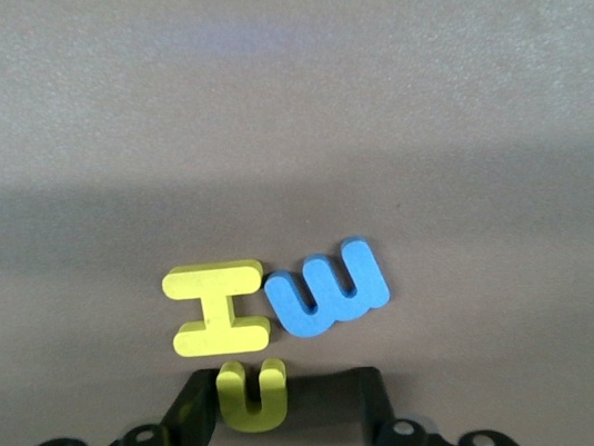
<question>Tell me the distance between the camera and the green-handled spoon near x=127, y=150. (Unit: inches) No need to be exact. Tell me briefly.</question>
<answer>The camera can't see the green-handled spoon from here.</answer>
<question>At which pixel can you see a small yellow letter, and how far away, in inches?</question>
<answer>x=253, y=419, 6in</answer>
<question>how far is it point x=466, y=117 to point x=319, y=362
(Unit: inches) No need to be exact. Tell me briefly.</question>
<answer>From point x=466, y=117 to point x=319, y=362 it is 4in.</answer>
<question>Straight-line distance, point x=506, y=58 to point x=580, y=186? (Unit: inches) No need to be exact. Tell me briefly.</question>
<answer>The distance from point x=506, y=58 to point x=580, y=186 is 2in.</answer>
